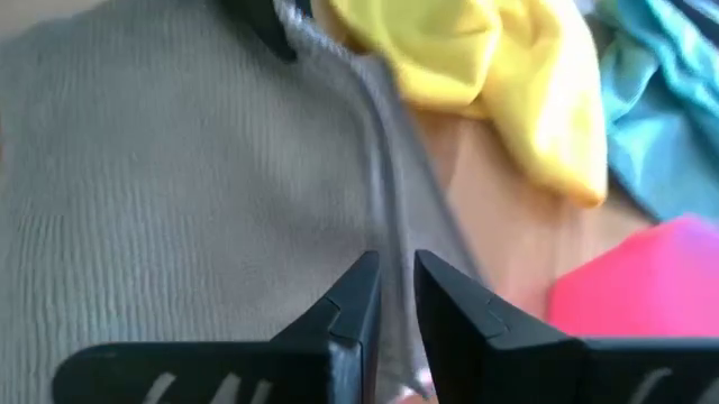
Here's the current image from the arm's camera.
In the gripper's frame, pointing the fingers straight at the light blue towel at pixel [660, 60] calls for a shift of 21.4 cm right and 6.1 cm up.
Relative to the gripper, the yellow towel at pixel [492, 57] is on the right.
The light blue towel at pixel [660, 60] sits 30.0 cm from the gripper's fingertips.
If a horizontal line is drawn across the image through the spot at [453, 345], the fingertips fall above it.
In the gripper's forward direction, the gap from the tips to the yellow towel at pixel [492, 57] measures 13.4 cm.
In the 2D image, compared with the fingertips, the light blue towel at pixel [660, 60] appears higher.
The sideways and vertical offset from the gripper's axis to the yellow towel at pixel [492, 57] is 6.5 cm right and 6.1 cm up.
